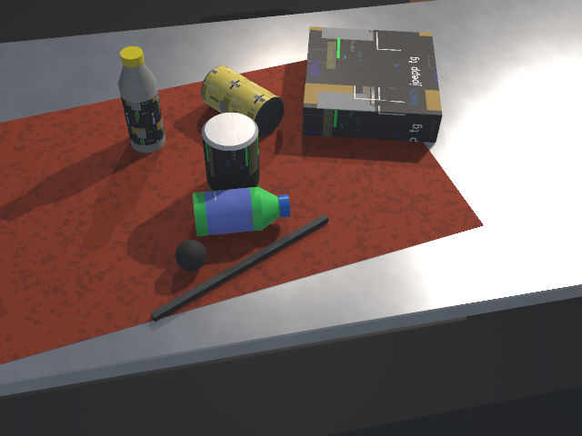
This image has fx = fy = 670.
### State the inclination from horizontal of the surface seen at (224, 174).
90°

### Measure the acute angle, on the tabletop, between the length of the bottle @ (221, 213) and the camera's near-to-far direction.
81°

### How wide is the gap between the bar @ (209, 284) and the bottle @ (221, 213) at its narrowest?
2 cm

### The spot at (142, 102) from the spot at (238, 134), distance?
16 cm

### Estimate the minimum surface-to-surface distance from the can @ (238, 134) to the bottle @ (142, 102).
10 cm

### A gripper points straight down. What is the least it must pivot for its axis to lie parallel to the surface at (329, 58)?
90°

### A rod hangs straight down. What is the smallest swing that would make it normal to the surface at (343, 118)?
90°

